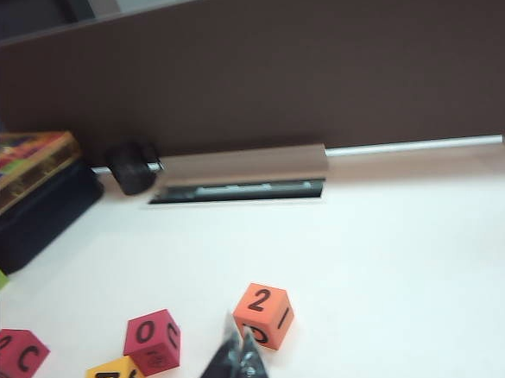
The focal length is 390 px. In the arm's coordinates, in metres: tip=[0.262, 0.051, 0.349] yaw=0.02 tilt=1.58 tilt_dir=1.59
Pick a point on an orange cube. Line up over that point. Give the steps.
Orange cube: at (264, 314)
Where the gripper would land: below the picture
Offset right in the picture ≈ -0.076 m
Offset up in the picture ≈ 0.253 m
Picture right, in the arm's axes = (cos(yaw), sin(yaw)) = (cos(0.02), sin(0.02)) = (1.000, 0.020)
Picture up, in the arm's axes = (-sin(yaw), cos(yaw)) = (-0.020, 1.000)
Move = offset right × picture right + offset up × picture up = -0.076 × (1.000, 0.020) + 0.253 × (-0.020, 1.000) = (-0.081, 0.251) m
New position = tip + move = (0.262, 0.051) + (-0.081, 0.251) = (0.181, 0.302) m
Distance to move = √((-0.081)² + 0.251²) = 0.264 m
Lined up to begin with (within 0.02 m)? 0.264 ≥ 0.02, so no
